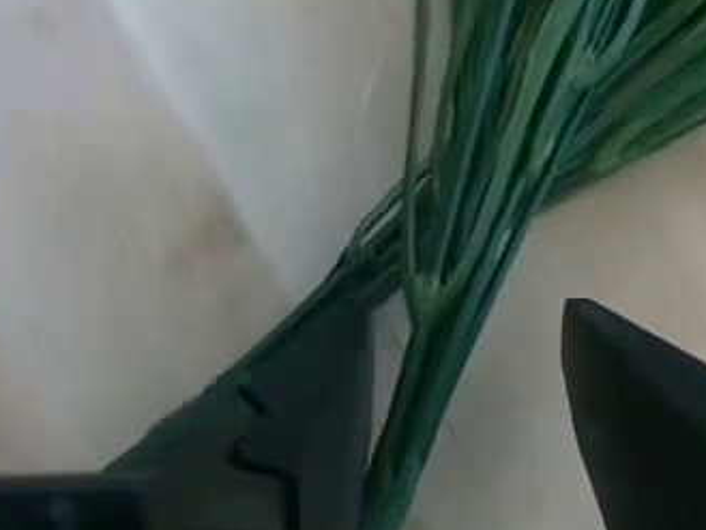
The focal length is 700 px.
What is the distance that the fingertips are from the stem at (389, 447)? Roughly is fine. 23 mm
